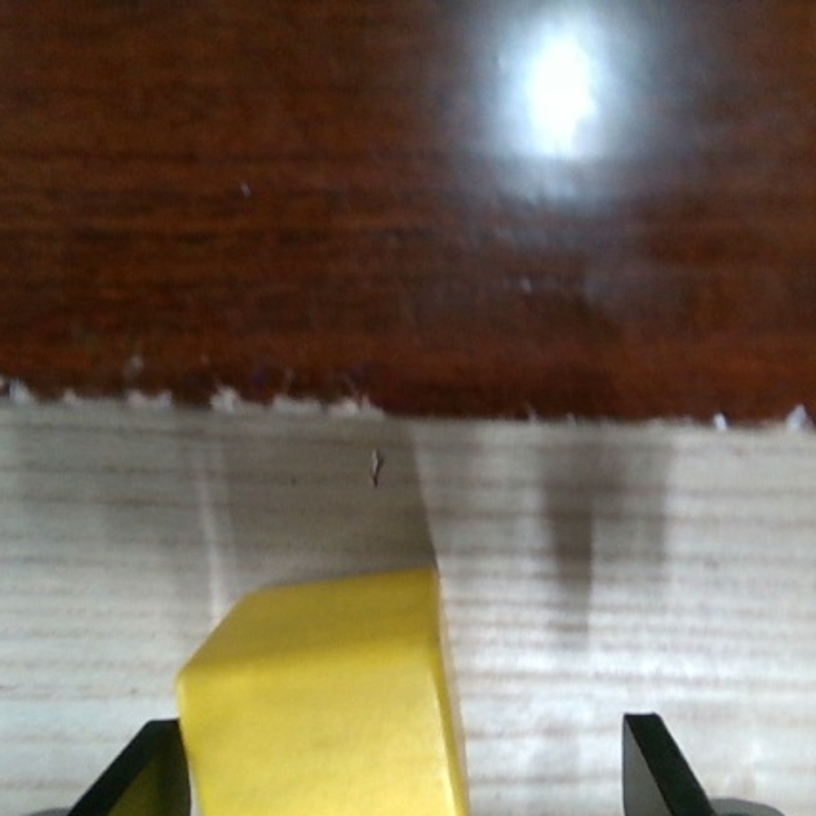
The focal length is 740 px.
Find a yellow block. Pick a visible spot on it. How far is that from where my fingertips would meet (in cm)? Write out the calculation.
Where the fingertips would meet: pixel (405, 729), depth ≈ 16.4 cm
Yellow block: pixel (332, 759), depth ≈ 13.1 cm
Forward = object depth − fingertip depth = 13.1 − 16.4 = -3.3 cm
Right of the fingertips ≈ -1.1 cm
Down from the fingertips ≈ -0.7 cm
Straight-line distance = √(forward² + right² + down²) = √((-3.3)² + (-1.1)² + (-0.7)²) = 3.5 cm
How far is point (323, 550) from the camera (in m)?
0.177
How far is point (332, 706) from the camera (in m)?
0.130
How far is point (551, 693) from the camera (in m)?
0.180
